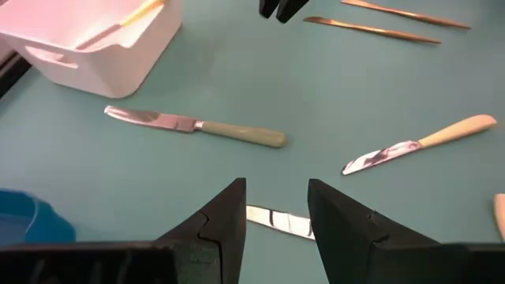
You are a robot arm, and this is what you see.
Determine if the end effector, advanced 27 cm along its pointing direction, would still be short of the knife at (263, 136). Nope
Does the blade at (402, 148) lie closer than 30 cm to the tips of the claw? Yep
